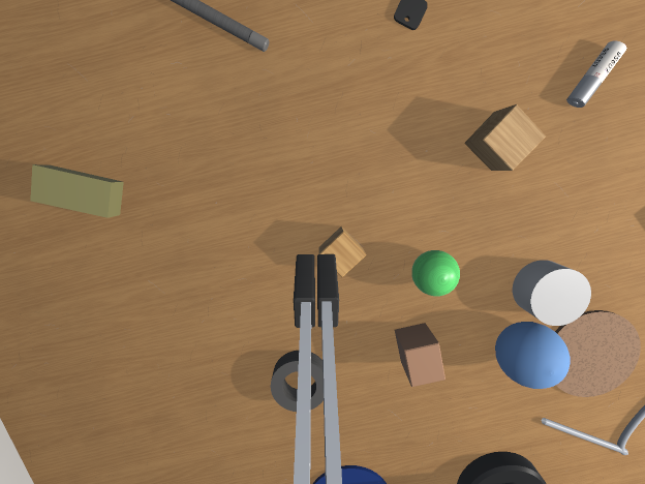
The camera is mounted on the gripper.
- Let me know the depth of the key @ <410, 9>.
- 26.2 centimetres
- does the block @ <420, 355> sit further than 14 centimetres away from the lens
(yes/no)
- yes
- What's the distance from my viewpoint to the ball @ <435, 273>?
- 27.1 centimetres
- From this vantage point, how far off is the pen @ <218, 19>?
- 25.7 centimetres
- Tell me the distance from the viewpoint to the surface at <131, 120>.
- 28.1 centimetres
- How far is the surface at <131, 120> to the block @ <420, 355>?
- 31.2 centimetres
- Give the depth of the surface at <283, 252> relative to the camera.
- 30.6 centimetres
- Guess how far the surface at <44, 200> is from the lens.
- 27.7 centimetres
